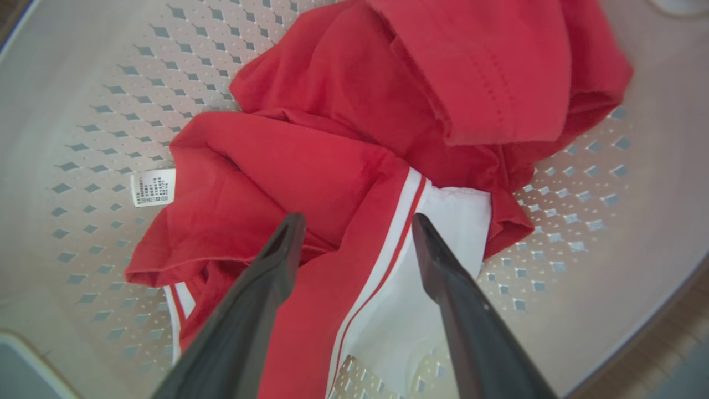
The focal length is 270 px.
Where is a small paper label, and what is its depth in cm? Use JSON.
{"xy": [152, 188], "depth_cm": 20.6}
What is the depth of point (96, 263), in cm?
16.6
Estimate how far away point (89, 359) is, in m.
0.136
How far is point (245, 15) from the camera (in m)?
0.165
